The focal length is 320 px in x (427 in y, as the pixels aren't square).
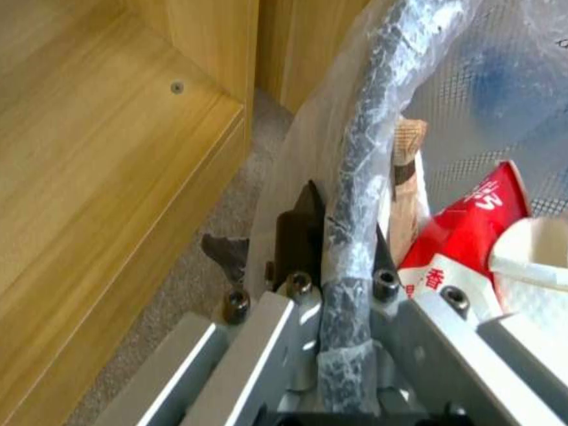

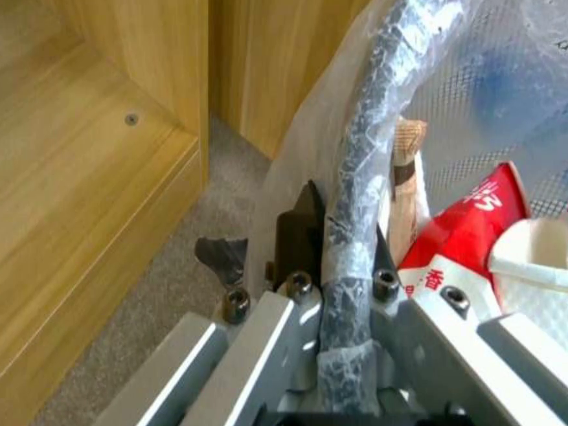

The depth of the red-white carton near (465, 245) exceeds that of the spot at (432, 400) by 0.09m.
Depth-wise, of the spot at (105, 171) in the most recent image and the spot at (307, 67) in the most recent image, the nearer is the spot at (105, 171) in the most recent image.
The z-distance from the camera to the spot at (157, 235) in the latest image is 0.38m.
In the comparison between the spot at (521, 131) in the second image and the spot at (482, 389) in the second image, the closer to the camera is the spot at (482, 389) in the second image.
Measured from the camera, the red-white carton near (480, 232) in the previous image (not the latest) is 0.18m away.
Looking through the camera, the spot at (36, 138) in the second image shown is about 0.33m away.
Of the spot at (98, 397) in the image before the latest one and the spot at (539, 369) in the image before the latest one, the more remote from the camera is the spot at (98, 397) in the image before the latest one.
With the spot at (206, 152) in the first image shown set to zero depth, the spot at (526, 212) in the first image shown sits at -0.15m.
